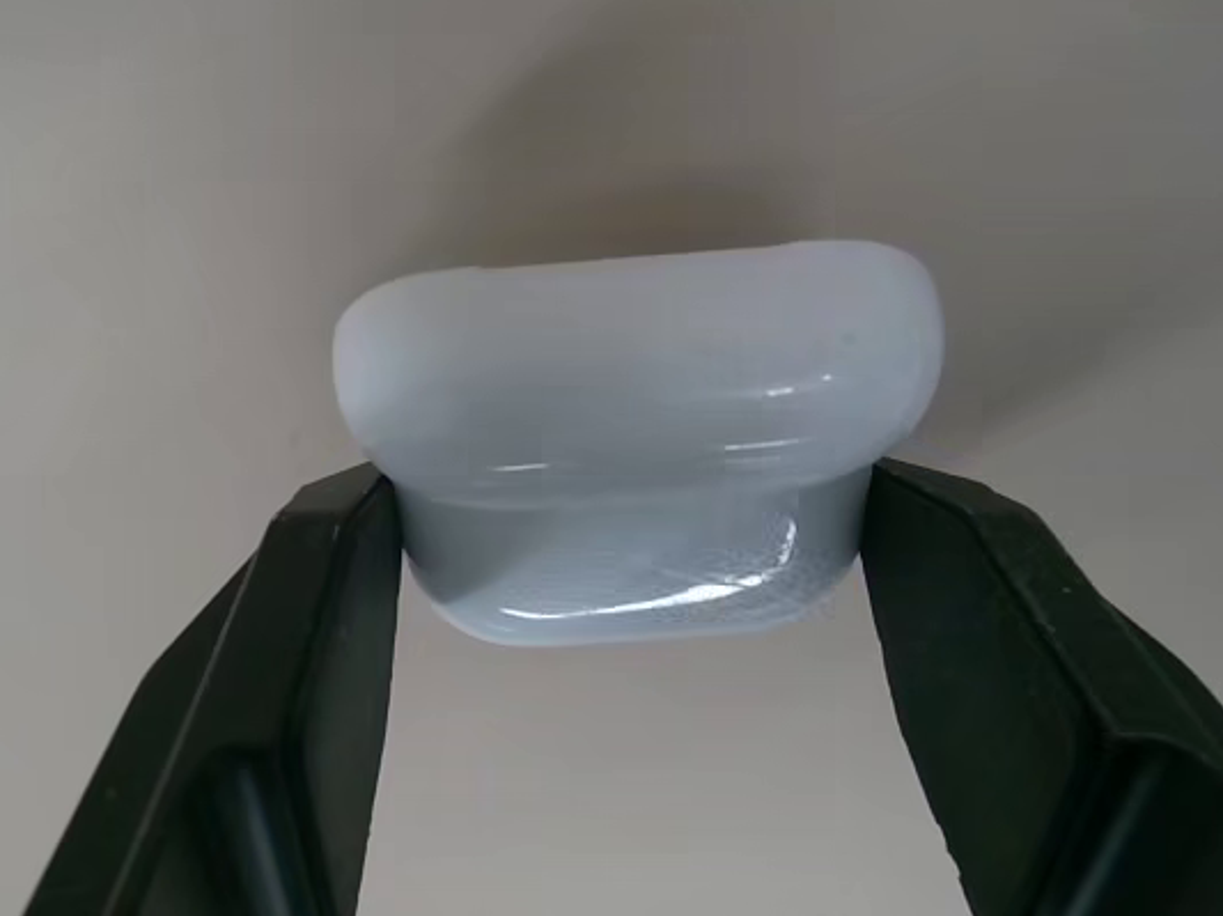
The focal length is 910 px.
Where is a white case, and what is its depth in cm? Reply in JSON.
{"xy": [639, 435], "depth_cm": 8.0}
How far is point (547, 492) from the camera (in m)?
0.085
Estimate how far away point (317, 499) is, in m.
0.085
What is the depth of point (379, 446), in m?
0.083
